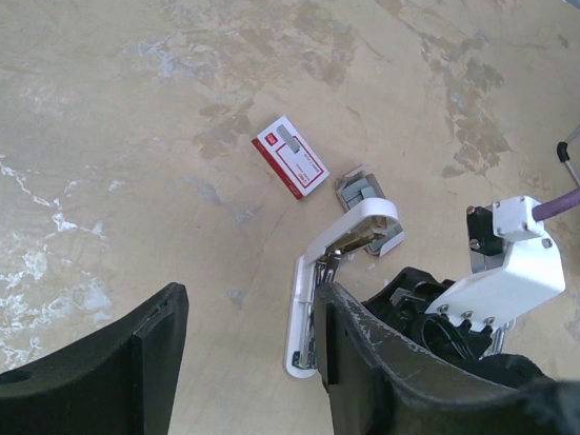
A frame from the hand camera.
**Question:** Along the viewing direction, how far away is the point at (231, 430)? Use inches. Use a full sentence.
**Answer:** Seen from the camera, the point at (231, 430) lies at a depth of 14.1 in.

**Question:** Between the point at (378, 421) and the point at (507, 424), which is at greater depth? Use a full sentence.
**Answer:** Of the point at (378, 421) and the point at (507, 424), the one sitting further away is the point at (378, 421).

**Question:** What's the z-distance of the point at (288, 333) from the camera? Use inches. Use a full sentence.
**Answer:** The range from the camera to the point at (288, 333) is 15.4 in.

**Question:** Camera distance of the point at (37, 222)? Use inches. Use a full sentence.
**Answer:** Relative to the camera, the point at (37, 222) sits at a depth of 12.9 in.

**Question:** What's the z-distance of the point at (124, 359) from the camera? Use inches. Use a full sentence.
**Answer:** Measured from the camera, the point at (124, 359) is 3.3 in away.

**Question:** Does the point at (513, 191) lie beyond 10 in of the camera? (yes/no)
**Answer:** yes

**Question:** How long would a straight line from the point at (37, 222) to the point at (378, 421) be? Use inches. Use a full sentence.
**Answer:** Between the point at (37, 222) and the point at (378, 421), the distance is 12.8 in.

